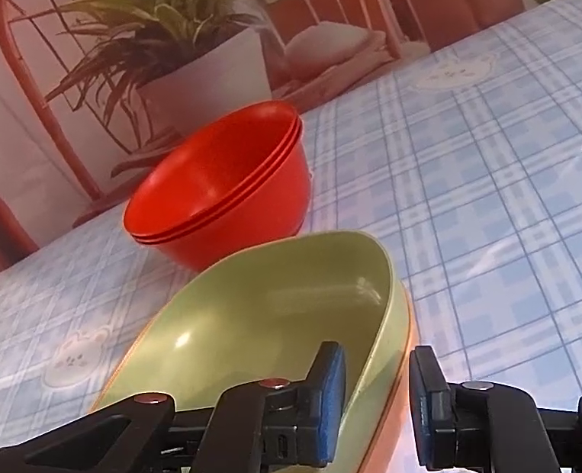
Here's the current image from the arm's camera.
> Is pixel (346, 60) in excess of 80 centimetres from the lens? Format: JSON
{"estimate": false}
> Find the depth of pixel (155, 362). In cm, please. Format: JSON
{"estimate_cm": 20.7}
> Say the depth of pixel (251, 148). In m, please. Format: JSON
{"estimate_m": 0.361}
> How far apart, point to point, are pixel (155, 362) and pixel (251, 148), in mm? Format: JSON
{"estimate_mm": 187}
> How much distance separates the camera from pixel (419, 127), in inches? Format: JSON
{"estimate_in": 13.9}
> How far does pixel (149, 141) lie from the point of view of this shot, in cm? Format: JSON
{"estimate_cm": 63.1}
